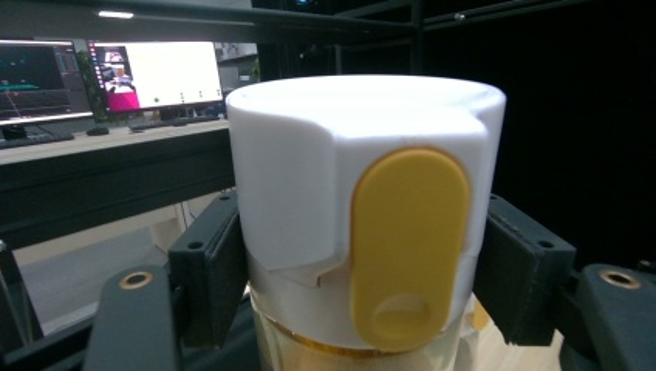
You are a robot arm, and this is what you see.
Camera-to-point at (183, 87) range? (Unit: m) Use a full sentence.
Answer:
The point at (183, 87) has a depth from the camera of 1.76 metres.
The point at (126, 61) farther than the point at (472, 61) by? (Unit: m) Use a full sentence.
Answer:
The point at (126, 61) sits deeper in the scene than the point at (472, 61), by 0.64 metres.
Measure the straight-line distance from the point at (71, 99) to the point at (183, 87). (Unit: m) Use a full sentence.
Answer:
A string stretched from the point at (71, 99) to the point at (183, 87) would measure 0.49 metres.
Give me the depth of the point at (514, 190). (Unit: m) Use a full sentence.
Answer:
Measured from the camera, the point at (514, 190) is 0.93 metres away.
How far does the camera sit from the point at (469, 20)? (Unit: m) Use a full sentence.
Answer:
From the viewpoint of this photo, the point at (469, 20) is 0.88 metres away.
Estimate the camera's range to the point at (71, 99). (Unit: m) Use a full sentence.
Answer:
The point at (71, 99) has a depth from the camera of 1.49 metres.
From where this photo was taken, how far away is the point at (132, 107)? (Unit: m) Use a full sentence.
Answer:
The camera sees the point at (132, 107) at a depth of 1.61 metres.
